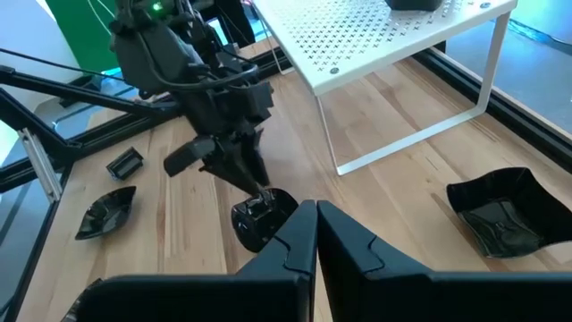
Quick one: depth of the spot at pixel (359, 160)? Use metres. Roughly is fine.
Approximately 0.41 m.
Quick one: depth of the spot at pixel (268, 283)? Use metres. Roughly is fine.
Approximately 0.03 m.
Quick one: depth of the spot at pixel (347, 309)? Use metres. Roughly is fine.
Approximately 0.07 m.
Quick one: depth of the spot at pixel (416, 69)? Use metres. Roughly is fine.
Approximately 0.50 m.
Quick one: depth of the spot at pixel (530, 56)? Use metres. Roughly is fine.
Approximately 1.63 m.
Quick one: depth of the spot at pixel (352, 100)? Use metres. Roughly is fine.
Approximately 0.50 m.
